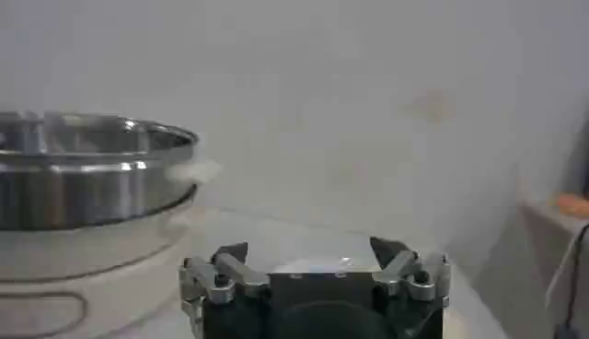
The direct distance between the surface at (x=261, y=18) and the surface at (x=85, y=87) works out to 39.3 centimeters.
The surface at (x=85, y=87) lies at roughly 60.9 centimeters from the camera.
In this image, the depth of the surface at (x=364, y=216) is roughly 60.4 centimeters.
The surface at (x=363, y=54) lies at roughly 52.7 centimeters from the camera.
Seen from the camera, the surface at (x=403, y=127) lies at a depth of 54.9 centimeters.
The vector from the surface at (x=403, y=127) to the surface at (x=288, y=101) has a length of 21.8 centimeters.
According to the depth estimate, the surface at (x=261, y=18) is 53.4 centimeters from the camera.
